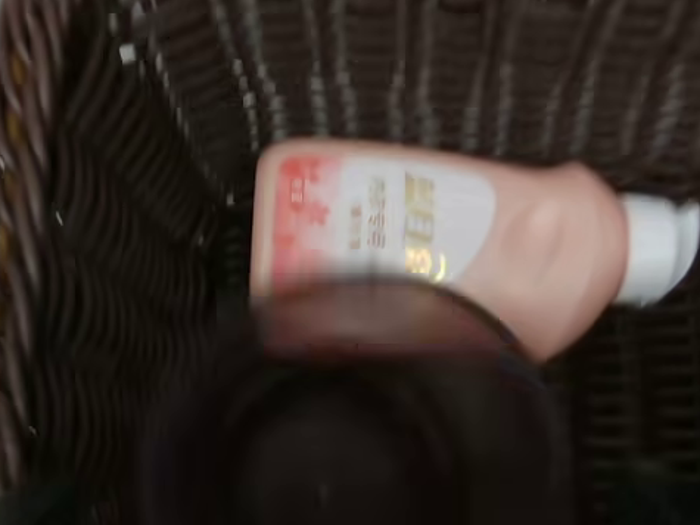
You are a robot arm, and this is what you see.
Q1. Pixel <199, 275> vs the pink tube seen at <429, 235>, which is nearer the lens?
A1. The pink tube seen at <429, 235>.

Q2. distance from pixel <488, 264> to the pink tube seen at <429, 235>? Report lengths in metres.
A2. 0.015 metres.

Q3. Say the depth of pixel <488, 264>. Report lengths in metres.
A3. 0.206 metres.

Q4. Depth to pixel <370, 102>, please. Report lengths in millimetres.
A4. 245 millimetres.

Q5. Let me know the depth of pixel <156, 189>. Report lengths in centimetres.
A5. 23.2 centimetres.

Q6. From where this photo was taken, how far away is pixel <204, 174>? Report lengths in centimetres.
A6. 25.5 centimetres.

